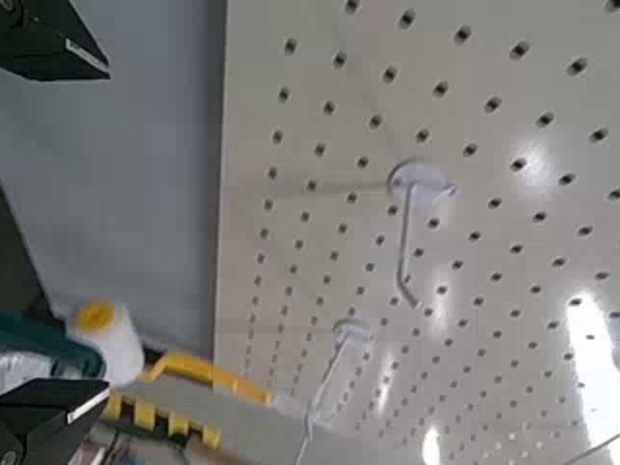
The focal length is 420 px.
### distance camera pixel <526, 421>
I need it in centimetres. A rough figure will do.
The depth is 41cm.

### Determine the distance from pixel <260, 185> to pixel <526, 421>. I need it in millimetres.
Estimated: 345mm.

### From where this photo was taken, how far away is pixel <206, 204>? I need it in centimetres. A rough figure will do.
37cm or so.

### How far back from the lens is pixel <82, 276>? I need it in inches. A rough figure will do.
It's roughly 20in from the lens.

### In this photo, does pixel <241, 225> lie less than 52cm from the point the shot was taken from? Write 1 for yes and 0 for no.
1

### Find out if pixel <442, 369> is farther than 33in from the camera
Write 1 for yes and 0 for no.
0

